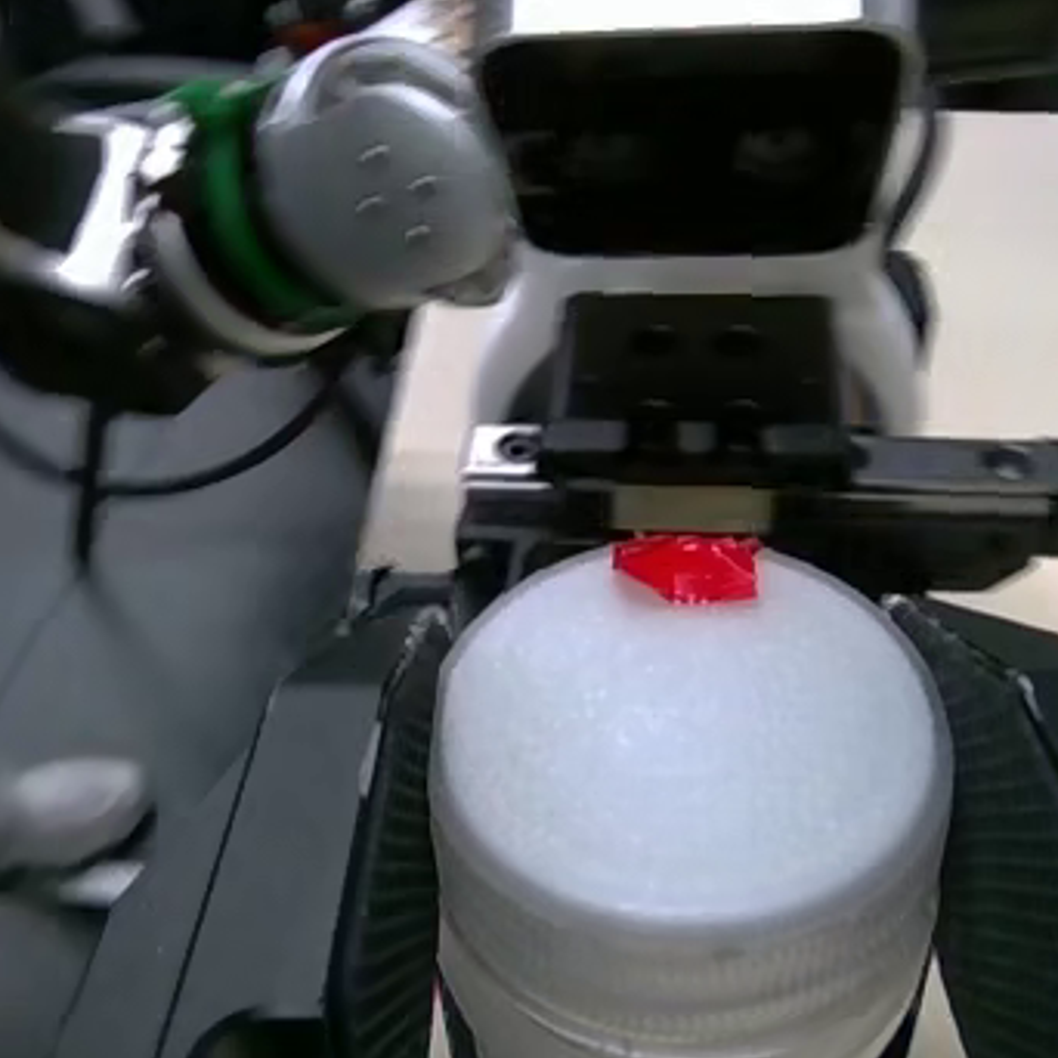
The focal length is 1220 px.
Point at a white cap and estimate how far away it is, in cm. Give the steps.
Position in the image: (694, 799)
Edges: (437, 847), (938, 847)
Size in the image = 938 - 437 = 501 px
True size ≈ 3.3 cm
Distance = focal length × true size / size in the image = 1220 × 3.3 / 501 = 8.0 cm
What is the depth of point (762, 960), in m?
0.074
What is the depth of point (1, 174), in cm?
28.6
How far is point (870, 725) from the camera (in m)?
0.083
